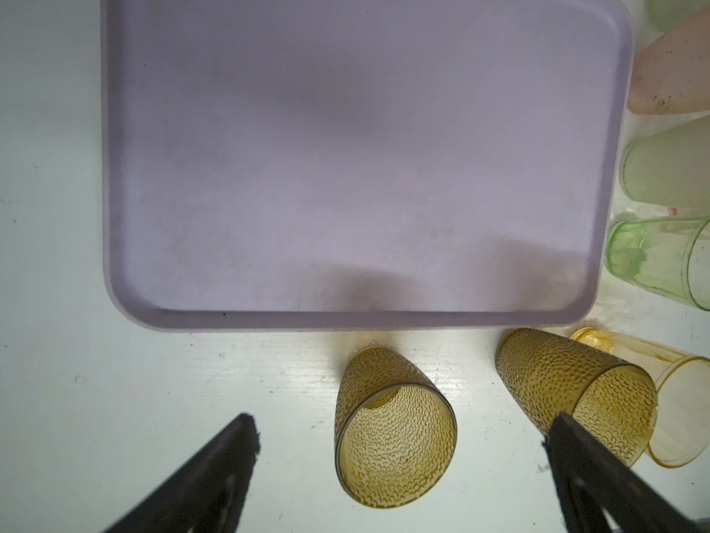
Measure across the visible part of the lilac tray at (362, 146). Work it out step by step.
Real size ≈ 38.8 cm
Opposite edges: (105, 158), (616, 158)
Apparent size = 616 - 105 = 511 px
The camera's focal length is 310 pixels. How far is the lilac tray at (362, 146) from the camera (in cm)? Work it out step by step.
Distance = focal length × real size / apparent size = 310 × 38.8 / 511 = 23.5 cm
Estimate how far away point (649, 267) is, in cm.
25.8
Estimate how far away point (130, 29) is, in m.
0.18
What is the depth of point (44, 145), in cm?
17.5
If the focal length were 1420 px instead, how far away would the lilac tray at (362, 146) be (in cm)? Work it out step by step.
Distance = focal length × real size / apparent size = 1420 × 38.8 / 511 = 107.8 cm
